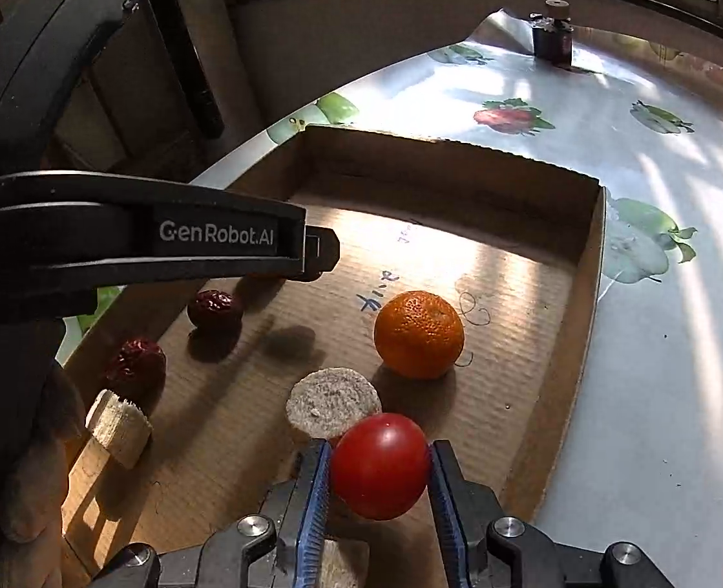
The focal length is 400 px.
depth of the pale round slice at 333,402 - 0.125 m.
farther of the red tomato at 380,465 and the spot at pixel 616,264 - The spot at pixel 616,264.
nearest pick (the spot at pixel 528,282, the spot at pixel 559,350) - The spot at pixel 559,350.
the spot at pixel 236,102 z distance from camera - 1.627 m.
